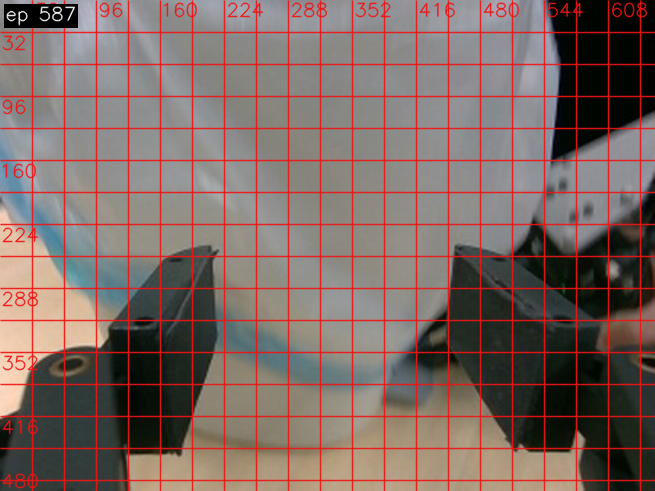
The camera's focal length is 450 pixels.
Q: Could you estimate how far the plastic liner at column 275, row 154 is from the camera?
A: 13.9 cm
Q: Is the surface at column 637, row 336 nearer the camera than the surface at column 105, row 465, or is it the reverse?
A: the surface at column 105, row 465
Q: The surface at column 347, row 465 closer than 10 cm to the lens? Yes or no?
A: no
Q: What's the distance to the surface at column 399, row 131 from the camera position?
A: 14.0 cm
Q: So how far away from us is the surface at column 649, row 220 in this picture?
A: 24.6 cm
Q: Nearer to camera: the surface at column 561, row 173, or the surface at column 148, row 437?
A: the surface at column 148, row 437
